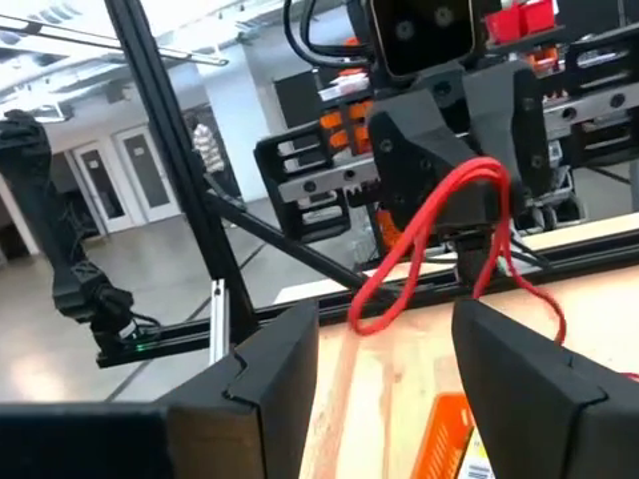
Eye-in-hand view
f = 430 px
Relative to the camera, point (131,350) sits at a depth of 73.8 cm.
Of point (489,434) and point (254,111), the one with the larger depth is point (254,111).
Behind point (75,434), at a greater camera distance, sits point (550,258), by 55.2 cm.
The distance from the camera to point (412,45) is 20.0 cm.
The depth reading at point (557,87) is 18.6 cm.
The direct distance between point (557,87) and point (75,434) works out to 21.3 cm.
